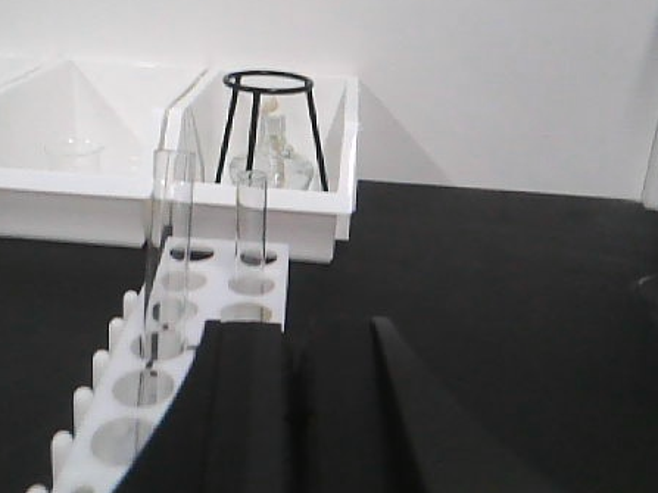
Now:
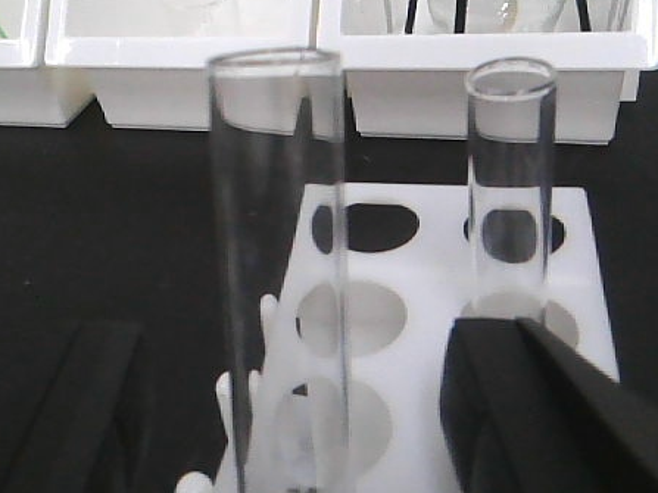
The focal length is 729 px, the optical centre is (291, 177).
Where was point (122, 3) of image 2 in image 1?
[14, 148]
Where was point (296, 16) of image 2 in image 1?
[143, 168]
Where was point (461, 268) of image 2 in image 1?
[230, 270]
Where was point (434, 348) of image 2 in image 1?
[216, 293]
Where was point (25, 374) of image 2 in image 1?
out of view
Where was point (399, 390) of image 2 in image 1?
[200, 304]
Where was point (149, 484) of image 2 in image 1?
[42, 420]
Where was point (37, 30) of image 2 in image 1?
out of view
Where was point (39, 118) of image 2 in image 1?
out of view
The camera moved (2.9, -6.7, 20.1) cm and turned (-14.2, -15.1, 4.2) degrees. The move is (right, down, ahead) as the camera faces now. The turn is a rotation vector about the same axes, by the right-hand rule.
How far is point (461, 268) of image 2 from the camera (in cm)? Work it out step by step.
Same point in image 1: (230, 270)
Lens distortion: small
Without the rotation = (230, 270) rotated by (14.2, 15.1, -4.2) degrees = (425, 85)
Parallax in y = 85 - 268 = -183 px
Pixels from centre = 85 - 177 = -92 px
Depth = (focal length * move down - pixels from centre * move ahead) / parallax = (729 * (-6.7) - (-92) * 20.1) / (-183) = (-4884.3 - (-1849.2)) / (-183) = -3035.1 / (-183) = 16.6 cm
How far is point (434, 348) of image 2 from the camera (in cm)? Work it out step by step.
Same point in image 1: (216, 293)
Lens distortion: small
Without the rotation = (216, 293) rotated by (14.2, 15.1, -4.2) degrees = (412, 109)
Parallax in y = 109 - 348 = -239 px
Pixels from centre = 109 - 177 = -68 px
Depth = (focal length * move down - pixels from centre * move ahead) / parallax = (729 * (-6.7) - (-68) * 20.1) / (-239) = (-4884.3 - (-1366.8)) / (-239) = -3517.5 / (-239) = 14.7 cm
